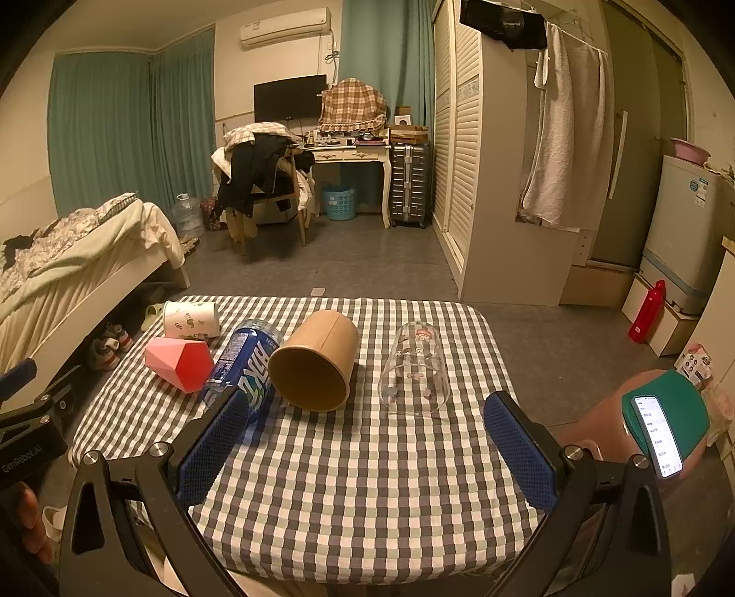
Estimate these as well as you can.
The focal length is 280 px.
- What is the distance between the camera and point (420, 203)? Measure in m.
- About 2.27 m.
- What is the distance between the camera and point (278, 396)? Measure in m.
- About 0.31 m.
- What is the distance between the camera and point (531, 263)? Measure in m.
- About 1.26 m.
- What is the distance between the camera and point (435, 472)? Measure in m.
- About 0.24 m.
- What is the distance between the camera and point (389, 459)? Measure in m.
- About 0.25 m.
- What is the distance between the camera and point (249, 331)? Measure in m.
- About 0.31 m.
